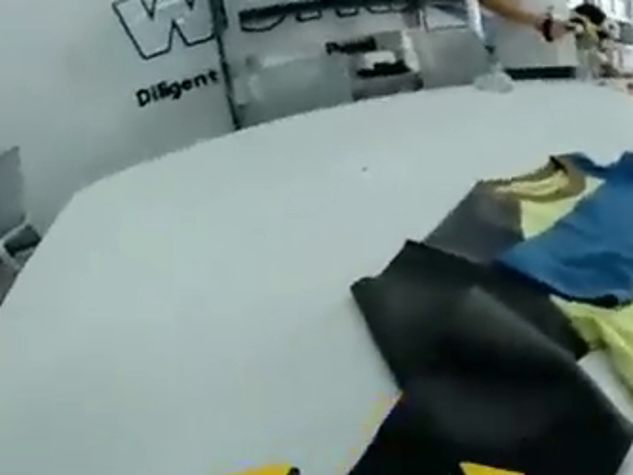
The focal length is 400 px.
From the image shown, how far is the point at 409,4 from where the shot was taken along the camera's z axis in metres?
2.697

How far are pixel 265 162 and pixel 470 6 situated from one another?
7.631ft

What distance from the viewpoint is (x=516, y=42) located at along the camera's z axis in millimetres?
1323

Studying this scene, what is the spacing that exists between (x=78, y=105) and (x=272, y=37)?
4.303 feet

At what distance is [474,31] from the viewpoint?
2227 mm

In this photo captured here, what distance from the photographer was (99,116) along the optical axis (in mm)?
2195

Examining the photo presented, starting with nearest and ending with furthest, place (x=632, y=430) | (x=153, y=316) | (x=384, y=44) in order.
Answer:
(x=632, y=430) → (x=153, y=316) → (x=384, y=44)

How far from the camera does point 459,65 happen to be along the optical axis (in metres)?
2.273

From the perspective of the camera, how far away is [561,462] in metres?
0.111

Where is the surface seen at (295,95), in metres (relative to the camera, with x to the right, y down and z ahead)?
(-0.118, -0.712, 1.947)

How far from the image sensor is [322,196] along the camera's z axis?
0.426m

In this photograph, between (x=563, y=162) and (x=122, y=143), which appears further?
(x=122, y=143)

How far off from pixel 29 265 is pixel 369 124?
631mm

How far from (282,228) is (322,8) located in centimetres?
267.0

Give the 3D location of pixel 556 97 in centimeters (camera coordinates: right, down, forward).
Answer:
(59.1, -38.1, 85.9)

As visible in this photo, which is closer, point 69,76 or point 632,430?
point 632,430

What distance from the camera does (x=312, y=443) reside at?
0.527 ft
